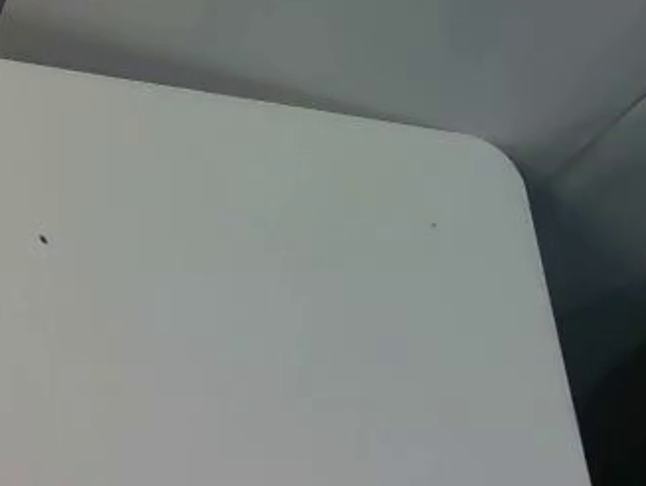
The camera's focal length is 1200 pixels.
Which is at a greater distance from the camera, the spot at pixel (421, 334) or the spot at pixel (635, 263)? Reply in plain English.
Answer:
Between the spot at pixel (421, 334) and the spot at pixel (635, 263), the object deeper in the scene is the spot at pixel (635, 263).
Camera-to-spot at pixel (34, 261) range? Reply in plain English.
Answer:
From where the picture was taken, the spot at pixel (34, 261) is about 62.9 centimeters away.
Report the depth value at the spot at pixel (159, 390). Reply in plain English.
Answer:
The spot at pixel (159, 390) sits 62.3 centimeters from the camera.
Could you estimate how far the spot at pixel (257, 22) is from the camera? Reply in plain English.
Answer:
The spot at pixel (257, 22) sits 70.2 centimeters from the camera.
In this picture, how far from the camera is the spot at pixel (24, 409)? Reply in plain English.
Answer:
The scene depth at the spot at pixel (24, 409) is 58.8 centimeters.
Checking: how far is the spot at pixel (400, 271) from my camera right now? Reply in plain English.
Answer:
From the lens, the spot at pixel (400, 271) is about 73.0 centimeters away.
